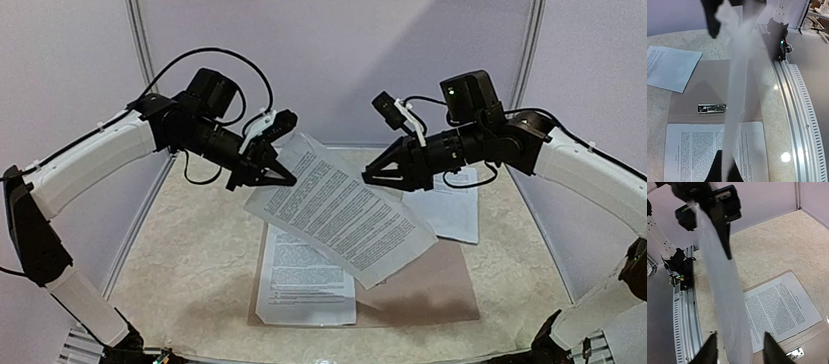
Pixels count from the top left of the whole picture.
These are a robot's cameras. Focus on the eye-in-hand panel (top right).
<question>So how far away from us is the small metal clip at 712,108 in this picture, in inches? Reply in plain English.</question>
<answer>The small metal clip at 712,108 appears at a camera distance of 16 inches.</answer>
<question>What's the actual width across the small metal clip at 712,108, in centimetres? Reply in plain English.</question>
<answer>For the small metal clip at 712,108, the width is 3 centimetres.</answer>
